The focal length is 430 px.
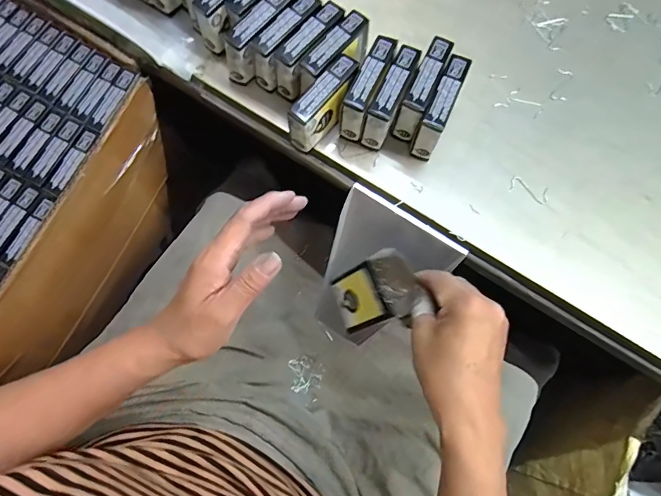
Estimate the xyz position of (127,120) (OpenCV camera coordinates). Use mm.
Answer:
(-200, -126, 422)

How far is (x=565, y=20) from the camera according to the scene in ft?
1.43

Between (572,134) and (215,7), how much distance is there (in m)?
0.34

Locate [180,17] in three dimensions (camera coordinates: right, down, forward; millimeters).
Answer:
(-146, -223, 415)

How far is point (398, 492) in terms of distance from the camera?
0.43 metres

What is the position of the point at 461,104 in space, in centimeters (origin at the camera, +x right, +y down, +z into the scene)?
(12.4, -13.6, 40.5)

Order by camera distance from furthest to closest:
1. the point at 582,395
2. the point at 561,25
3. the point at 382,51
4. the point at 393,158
the point at 582,395
the point at 561,25
the point at 393,158
the point at 382,51

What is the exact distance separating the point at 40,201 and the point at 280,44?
25.9cm

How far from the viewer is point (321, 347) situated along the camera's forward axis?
55.2cm

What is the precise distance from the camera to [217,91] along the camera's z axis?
16.24 inches

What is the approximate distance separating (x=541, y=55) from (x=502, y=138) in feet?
0.34

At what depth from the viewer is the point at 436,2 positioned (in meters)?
0.43

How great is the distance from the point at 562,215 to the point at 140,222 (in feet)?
1.56

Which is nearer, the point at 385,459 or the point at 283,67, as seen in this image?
the point at 283,67

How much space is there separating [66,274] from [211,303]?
0.776ft

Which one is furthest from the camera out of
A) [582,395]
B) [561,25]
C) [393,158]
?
[582,395]

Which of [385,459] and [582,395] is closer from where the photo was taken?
[385,459]

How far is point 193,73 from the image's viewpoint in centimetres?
40.8

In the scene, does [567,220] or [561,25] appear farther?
[561,25]

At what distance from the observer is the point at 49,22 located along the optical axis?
1.429 ft

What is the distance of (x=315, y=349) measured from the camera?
55.1cm

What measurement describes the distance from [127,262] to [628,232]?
553mm

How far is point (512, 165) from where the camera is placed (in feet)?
1.30
